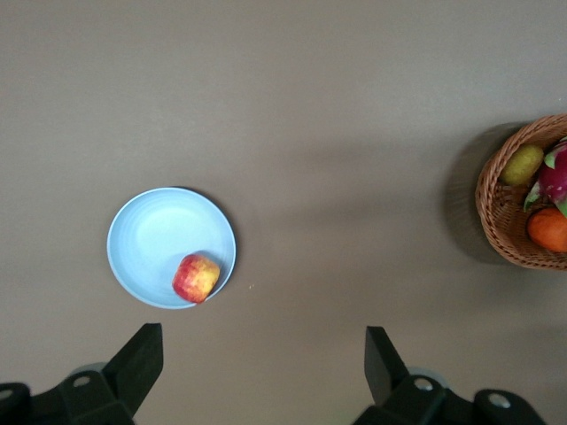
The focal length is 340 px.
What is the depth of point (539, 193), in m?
0.557
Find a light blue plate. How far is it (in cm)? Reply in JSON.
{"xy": [151, 234], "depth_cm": 55.0}
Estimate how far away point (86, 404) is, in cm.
9.3
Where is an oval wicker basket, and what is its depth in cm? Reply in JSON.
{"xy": [497, 204], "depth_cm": 57.7}
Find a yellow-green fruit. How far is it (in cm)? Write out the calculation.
Location: (524, 164)
Edge pixels: (511, 185), (535, 145)
Apparent span = sqrt((535 - 511)**2 + (185 - 145)**2) = 47 px
True span ~ 6.7 cm
Depth = focal length * true span / apparent span = 340 * 6.7 / 47 = 48.5 cm
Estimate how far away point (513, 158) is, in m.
0.520
